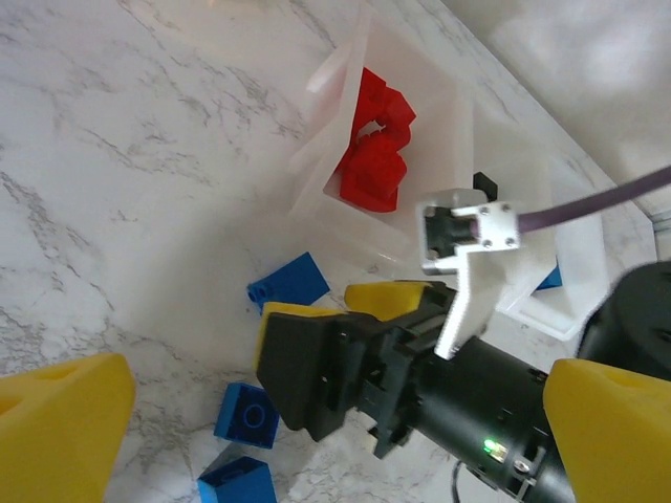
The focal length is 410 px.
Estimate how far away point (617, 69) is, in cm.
59.1
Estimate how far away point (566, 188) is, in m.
0.48
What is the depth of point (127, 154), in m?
0.26
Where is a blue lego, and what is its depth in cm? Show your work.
Location: (297, 283)
Endpoints: (258, 307), (320, 271)
Span in the image = √((320 - 258)² + (307 - 271)²) = 72 px
Real span ≈ 4.8 cm
Distance = focal length · real span / span in the image = 410 · 4.8 / 72 = 27.3 cm
